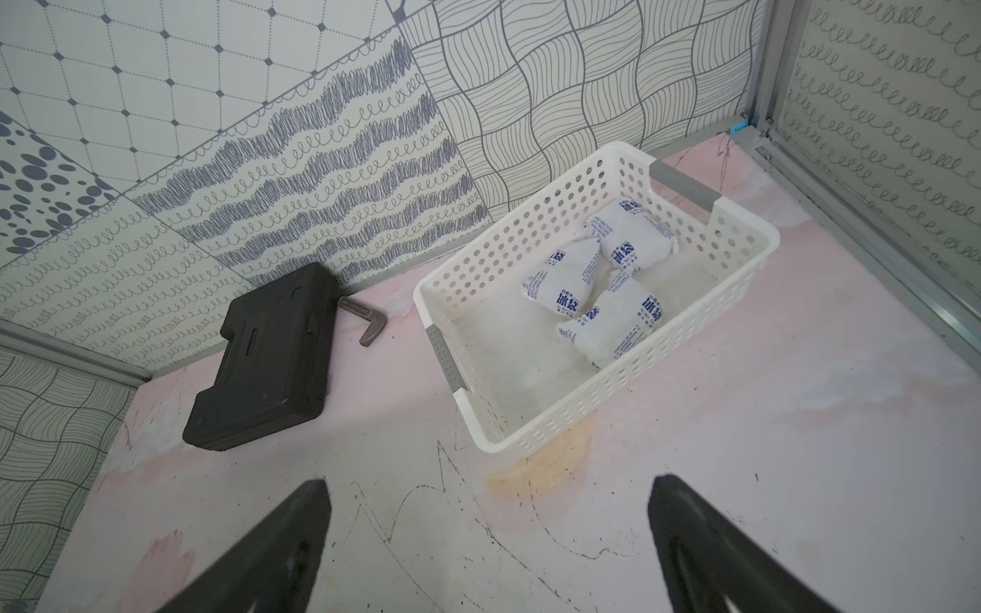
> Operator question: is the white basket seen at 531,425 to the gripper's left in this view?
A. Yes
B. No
B
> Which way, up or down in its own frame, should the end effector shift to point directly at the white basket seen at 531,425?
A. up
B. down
B
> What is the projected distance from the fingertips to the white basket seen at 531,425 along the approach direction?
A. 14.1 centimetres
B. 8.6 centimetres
A
